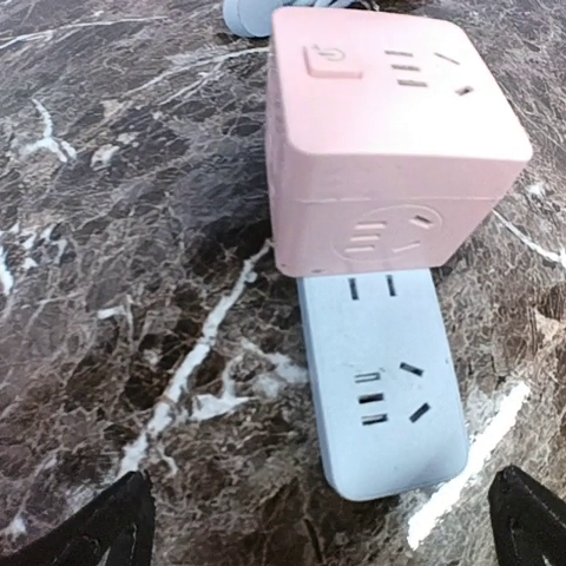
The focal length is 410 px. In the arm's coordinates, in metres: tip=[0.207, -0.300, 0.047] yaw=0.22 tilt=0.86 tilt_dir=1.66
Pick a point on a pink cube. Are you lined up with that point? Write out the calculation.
Pink cube: pixel (396, 142)
Going straight down, the gripper lands at: (310, 489)
Gap right in the image ≈ 0.009 m
Gap up in the image ≈ 0.069 m
Image right, in the arm's axes = (cos(yaw), sin(yaw)) = (cos(0.22), sin(0.22)) = (0.976, 0.218)
Image up, in the arm's axes = (-sin(yaw), cos(yaw)) = (-0.218, 0.976)
Move = gap right × image right + gap up × image up = 0.009 × (0.976, 0.218) + 0.069 × (-0.218, 0.976) = (-0.006, 0.069) m
Goal = tip + move = (0.207, -0.300) + (-0.006, 0.069) = (0.201, -0.231) m
Distance to move = √((-0.006)² + 0.069²) = 0.069 m
Lined up (within 0.02 m)? 0.069 ≥ 0.02, so no
